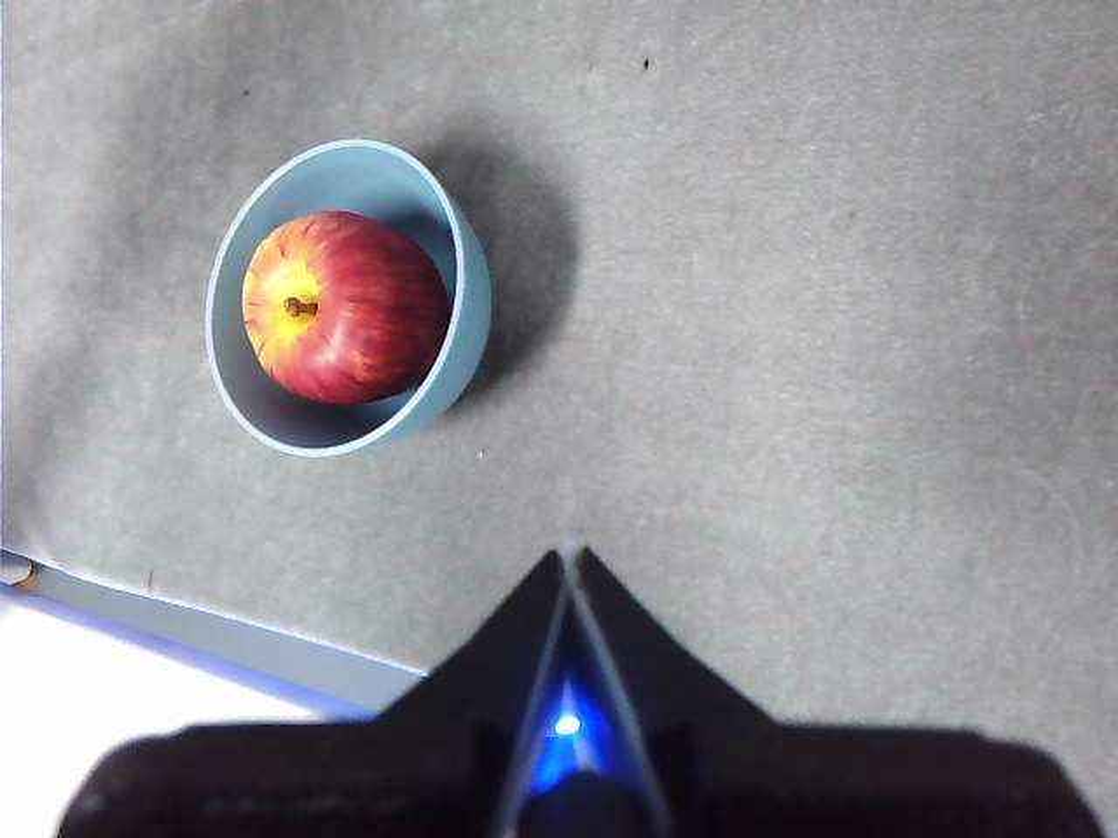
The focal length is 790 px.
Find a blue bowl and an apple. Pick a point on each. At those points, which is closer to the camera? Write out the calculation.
Blue bowl: at (371, 178), depth ≈ 31.2 cm
Apple: at (343, 297), depth ≈ 27.7 cm
Depths: 27.7 < 31.2
Closer: apple
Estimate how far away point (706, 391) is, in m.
0.289
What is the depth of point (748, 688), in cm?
27.2
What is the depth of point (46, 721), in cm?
40.6
